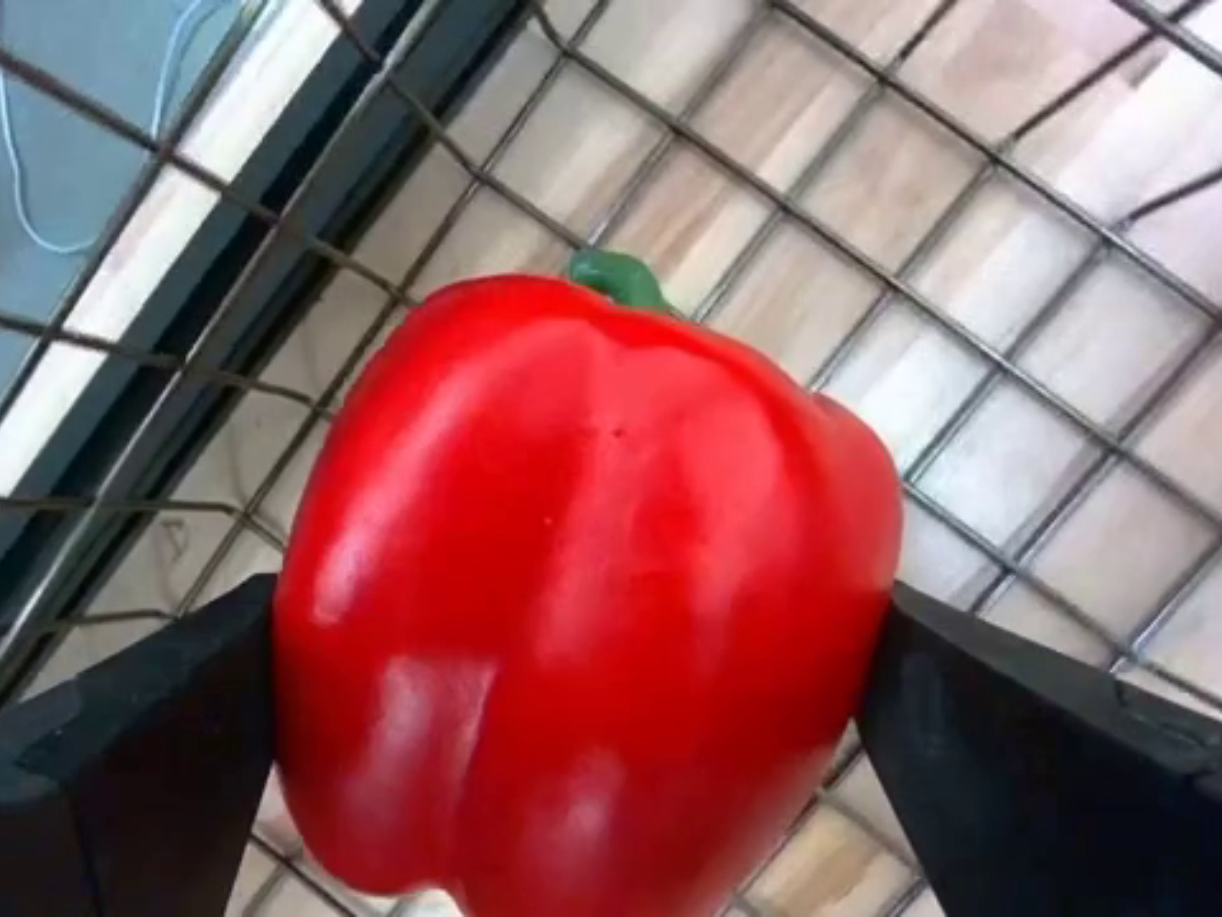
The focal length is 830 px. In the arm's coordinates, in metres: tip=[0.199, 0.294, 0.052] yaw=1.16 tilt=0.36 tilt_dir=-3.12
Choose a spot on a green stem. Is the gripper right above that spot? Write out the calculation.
Green stem: pixel (619, 276)
Going straight down, the gripper lands at: (569, 610)
Error right in the picture ≈ 0.007 m
Error up in the picture ≈ 0.046 m
Picture right, in the arm's axes = (cos(yaw), sin(yaw)) = (cos(1.16), sin(1.16)) = (0.399, 0.917)
Picture up, in the arm's axes = (-sin(yaw), cos(yaw)) = (-0.917, 0.399)
Move = error right × picture right + error up × picture up = 0.007 × (0.399, 0.917) + 0.046 × (-0.917, 0.399) = (-0.039, 0.025) m
New position = tip + move = (0.199, 0.294) + (-0.039, 0.025) = (0.160, 0.319) m
Distance to move = √((-0.039)² + 0.025²) = 0.046 m
Lined up (within 0.02 m)? 0.046 ≥ 0.02, so no
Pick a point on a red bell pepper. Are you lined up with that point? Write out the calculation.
Red bell pepper: pixel (591, 587)
Going straight down, the gripper lands at: (569, 610)
Error right in the picture ≈ 0.004 m
Error up in the picture ≈ 0.007 m
Picture right, in the arm's axes = (cos(yaw), sin(yaw)) = (cos(1.16), sin(1.16)) = (0.399, 0.917)
Picture up, in the arm's axes = (-sin(yaw), cos(yaw)) = (-0.917, 0.399)
Move = error right × picture right + error up × picture up = 0.004 × (0.399, 0.917) + 0.007 × (-0.917, 0.399) = (-0.005, 0.006) m
New position = tip + move = (0.199, 0.294) + (-0.005, 0.006) = (0.194, 0.300) m
Distance to move = √((-0.005)² + 0.006²) = 0.008 m
Lined up (within 0.02 m)? 0.008 < 0.02, so yes
